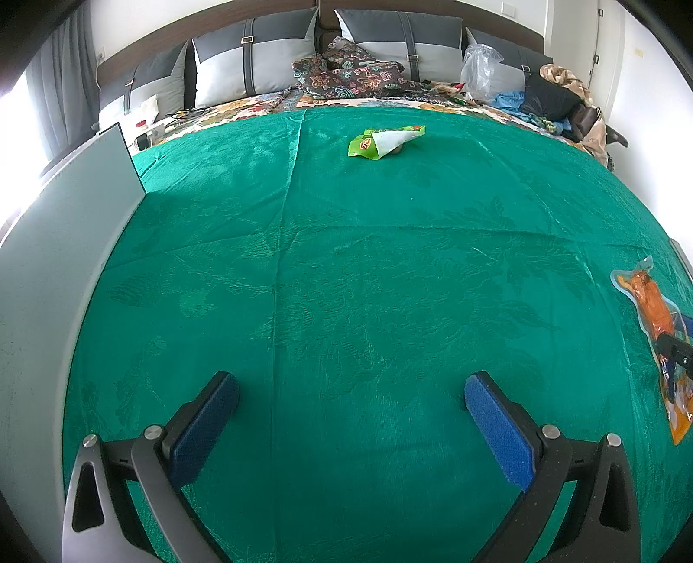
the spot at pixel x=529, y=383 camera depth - 10.6 cm
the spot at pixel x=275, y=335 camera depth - 12.5 cm
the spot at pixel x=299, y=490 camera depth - 8.4 cm
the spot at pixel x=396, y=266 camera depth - 15.0 cm
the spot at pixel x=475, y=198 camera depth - 19.6 cm
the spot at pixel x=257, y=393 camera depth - 10.8 cm
